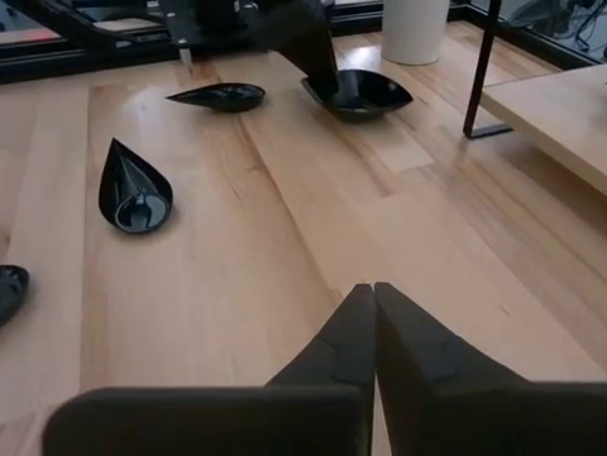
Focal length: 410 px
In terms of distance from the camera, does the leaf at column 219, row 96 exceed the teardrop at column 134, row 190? Yes
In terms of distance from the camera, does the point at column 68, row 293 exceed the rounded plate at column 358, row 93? No
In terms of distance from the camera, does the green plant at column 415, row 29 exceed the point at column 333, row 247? Yes
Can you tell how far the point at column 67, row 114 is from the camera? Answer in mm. 421 mm
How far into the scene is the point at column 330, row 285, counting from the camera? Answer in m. 0.251 m
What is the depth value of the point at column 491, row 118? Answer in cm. 39.3 cm
